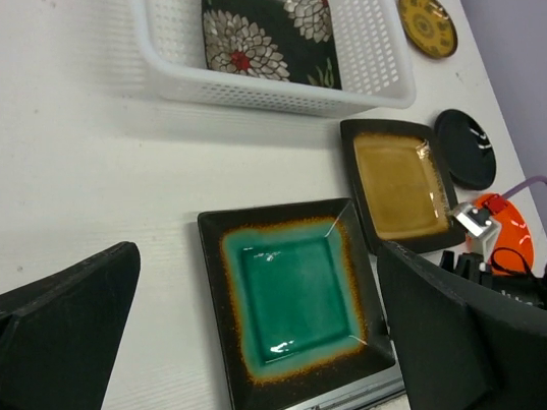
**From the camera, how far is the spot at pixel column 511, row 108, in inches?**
about 31.4 in

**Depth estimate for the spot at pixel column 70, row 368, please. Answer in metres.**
about 0.100 m

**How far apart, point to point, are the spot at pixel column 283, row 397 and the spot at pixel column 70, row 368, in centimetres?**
about 33.6 cm

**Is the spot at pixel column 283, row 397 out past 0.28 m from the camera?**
yes

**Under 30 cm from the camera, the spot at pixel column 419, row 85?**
no

